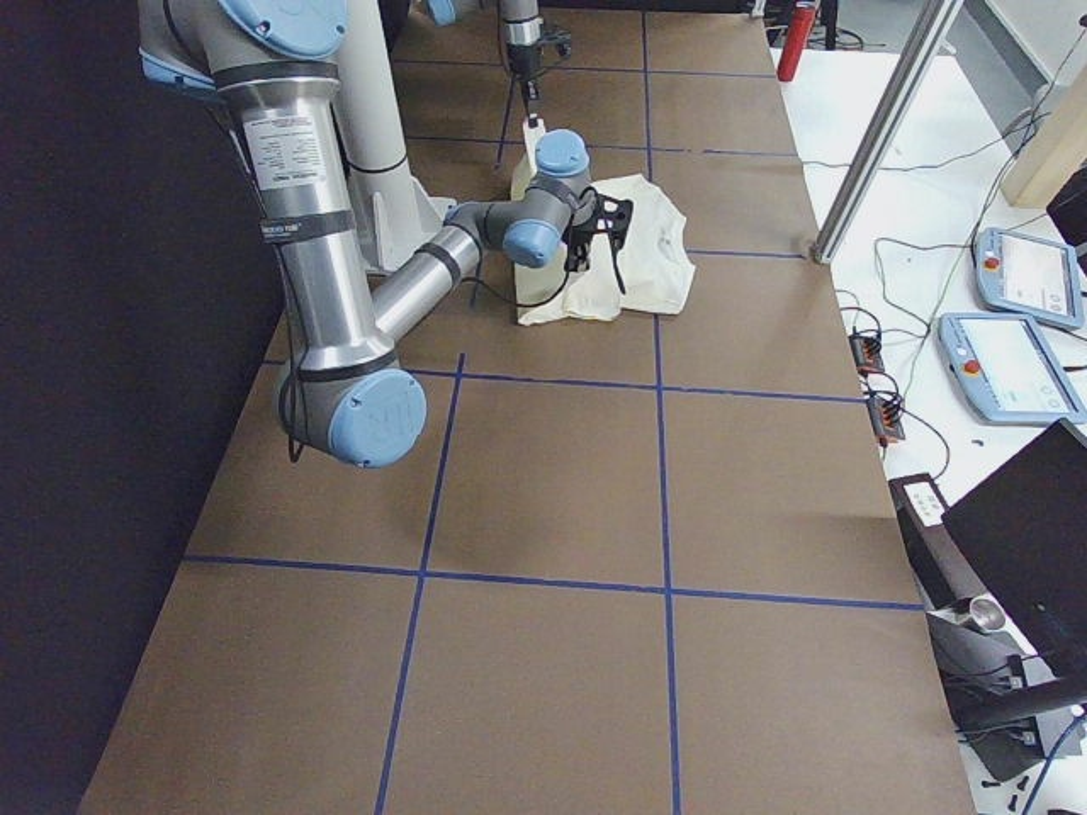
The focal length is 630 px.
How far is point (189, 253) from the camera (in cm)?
106.0
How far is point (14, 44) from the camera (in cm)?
69.0
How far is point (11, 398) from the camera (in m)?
0.726
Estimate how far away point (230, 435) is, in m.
1.198
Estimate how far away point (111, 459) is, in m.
0.909
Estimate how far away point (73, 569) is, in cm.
85.5
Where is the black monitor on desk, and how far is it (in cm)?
(1021, 528), 87.4 cm
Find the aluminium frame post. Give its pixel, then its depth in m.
(867, 177), 1.237 m
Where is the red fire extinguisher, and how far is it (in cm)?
(799, 28), 196.8 cm
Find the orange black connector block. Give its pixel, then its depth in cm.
(867, 350), 137.5 cm
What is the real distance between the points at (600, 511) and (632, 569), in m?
0.113
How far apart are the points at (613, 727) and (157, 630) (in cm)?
70.7
